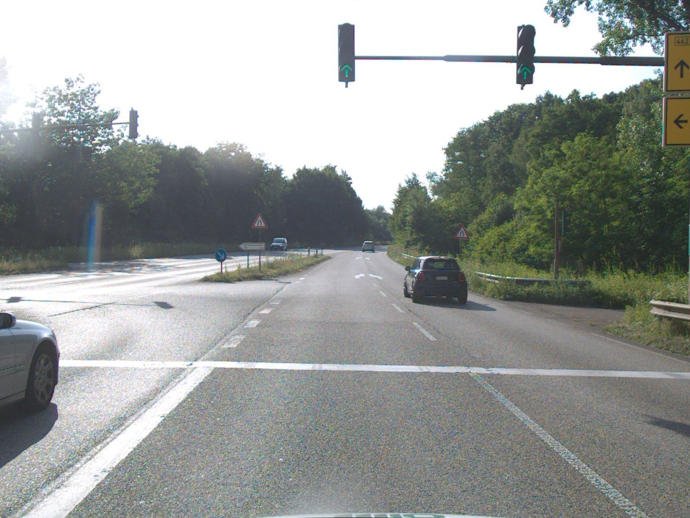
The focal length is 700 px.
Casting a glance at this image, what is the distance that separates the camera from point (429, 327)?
14.7 m

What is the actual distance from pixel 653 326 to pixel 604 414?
8.21 m

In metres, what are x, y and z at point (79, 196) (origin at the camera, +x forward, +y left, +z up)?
(57.59, 21.89, 4.88)

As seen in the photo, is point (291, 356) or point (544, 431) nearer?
point (544, 431)

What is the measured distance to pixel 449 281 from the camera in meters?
21.0

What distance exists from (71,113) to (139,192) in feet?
48.5

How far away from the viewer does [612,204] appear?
39604 millimetres

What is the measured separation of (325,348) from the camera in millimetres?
11057

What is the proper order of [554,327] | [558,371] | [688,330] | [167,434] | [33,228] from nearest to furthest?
[167,434] < [558,371] < [688,330] < [554,327] < [33,228]

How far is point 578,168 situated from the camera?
39055mm

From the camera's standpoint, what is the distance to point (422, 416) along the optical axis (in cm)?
659

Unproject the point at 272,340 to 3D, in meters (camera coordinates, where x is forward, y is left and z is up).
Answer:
(11.96, 1.24, -1.33)

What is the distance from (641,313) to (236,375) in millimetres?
10648

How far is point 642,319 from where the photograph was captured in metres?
15.4

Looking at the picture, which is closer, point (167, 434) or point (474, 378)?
point (167, 434)

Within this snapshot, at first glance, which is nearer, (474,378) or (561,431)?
(561,431)

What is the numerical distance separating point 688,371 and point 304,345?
18.8 feet

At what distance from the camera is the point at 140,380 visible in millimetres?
8165

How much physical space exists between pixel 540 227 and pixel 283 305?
24.1 metres

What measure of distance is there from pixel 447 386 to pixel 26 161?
157 feet

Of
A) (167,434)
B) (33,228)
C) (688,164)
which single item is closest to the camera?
(167,434)

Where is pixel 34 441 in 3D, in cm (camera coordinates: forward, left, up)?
(567, 251, -140)

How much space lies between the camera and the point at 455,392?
786 cm
